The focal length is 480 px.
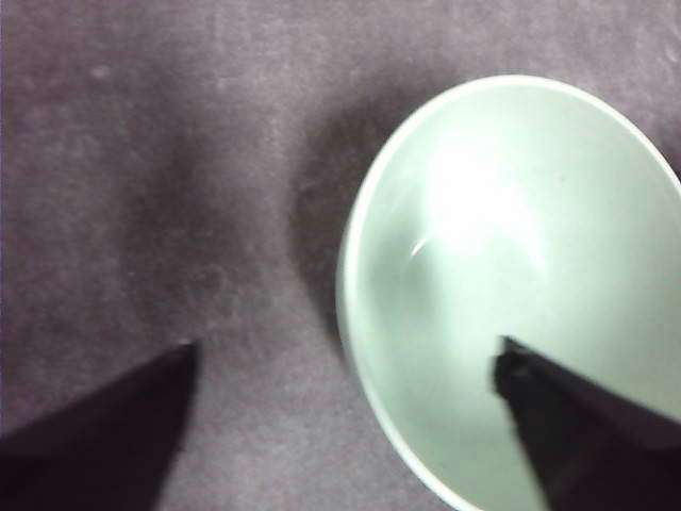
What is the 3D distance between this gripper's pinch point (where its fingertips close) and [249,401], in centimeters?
6.1

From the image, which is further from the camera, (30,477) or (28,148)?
(28,148)

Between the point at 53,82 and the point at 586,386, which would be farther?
the point at 53,82

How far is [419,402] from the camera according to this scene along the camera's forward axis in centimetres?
17.4

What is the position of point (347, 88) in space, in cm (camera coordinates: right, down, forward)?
(0.0, -7.0, 20.1)

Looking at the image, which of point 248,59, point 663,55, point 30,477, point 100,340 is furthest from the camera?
point 663,55

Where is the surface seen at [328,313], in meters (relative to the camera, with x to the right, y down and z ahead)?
(-0.008, 0.022, 0.183)

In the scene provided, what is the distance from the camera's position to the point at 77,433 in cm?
8.3

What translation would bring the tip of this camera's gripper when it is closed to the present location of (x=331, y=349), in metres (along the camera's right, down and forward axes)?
(-0.007, 0.006, 0.058)

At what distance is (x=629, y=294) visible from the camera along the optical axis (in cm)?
18.5

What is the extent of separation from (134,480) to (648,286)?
179 mm

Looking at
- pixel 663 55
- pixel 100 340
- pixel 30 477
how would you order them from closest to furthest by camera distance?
pixel 30 477 < pixel 100 340 < pixel 663 55

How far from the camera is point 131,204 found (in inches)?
6.58

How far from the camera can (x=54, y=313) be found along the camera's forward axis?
154 millimetres

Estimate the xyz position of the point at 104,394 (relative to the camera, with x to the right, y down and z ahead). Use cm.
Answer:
(-4.9, 2.8, 9.8)

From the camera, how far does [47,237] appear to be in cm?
15.7

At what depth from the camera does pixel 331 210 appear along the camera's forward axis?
0.191 metres

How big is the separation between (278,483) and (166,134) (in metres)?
0.129

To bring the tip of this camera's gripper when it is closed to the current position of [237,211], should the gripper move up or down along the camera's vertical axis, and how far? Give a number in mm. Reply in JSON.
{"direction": "up", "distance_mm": 46}

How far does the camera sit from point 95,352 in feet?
0.513

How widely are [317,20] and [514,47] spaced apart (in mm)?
98

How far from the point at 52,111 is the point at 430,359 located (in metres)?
0.160

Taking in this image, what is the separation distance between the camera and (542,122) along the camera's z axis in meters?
0.170

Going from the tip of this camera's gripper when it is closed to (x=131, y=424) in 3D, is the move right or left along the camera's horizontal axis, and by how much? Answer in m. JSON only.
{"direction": "left", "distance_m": 0.044}

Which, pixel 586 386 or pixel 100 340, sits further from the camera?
pixel 100 340

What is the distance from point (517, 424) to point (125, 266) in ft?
0.428

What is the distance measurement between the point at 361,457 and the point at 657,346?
0.114 meters
